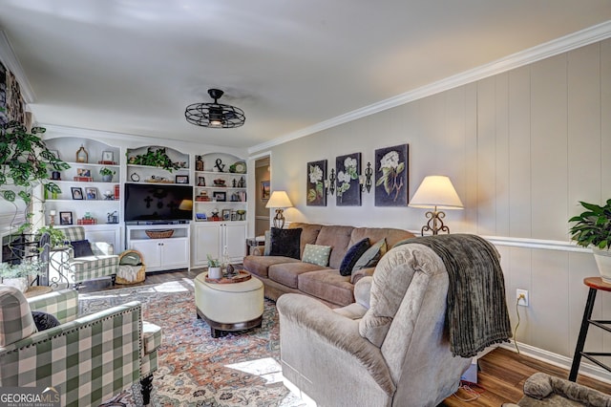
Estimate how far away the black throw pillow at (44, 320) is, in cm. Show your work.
Edge pixels: (34, 321), (58, 321)
Actual size: about 12.0 cm
Size in pixels = 58 - 34 = 24 px
Focal length: about 310 px
Depth = focal length * actual size / size in pixels = 310 * 12.0 / 24 = 155.0 cm
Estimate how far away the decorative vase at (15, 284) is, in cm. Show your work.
Edge pixels: (2, 279), (27, 288)
Actual size: about 20.8 cm
Size in pixels = sqrt((27 - 2)^2 + (288 - 279)^2) = 27 px
Depth = focal length * actual size / size in pixels = 310 * 20.8 / 27 = 238.8 cm
